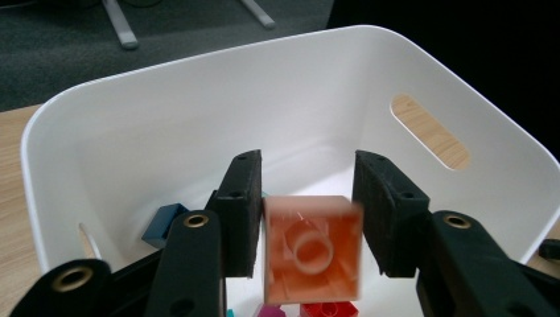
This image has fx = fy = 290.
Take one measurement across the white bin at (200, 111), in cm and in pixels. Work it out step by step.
Actual span ≈ 27.7 cm
Edges: (22, 153), (534, 141)
Apparent span = √((534 - 22)² + (153 - 141)²) = 512 px
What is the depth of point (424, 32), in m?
0.97
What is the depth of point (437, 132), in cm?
40.1
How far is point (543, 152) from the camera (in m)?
0.18
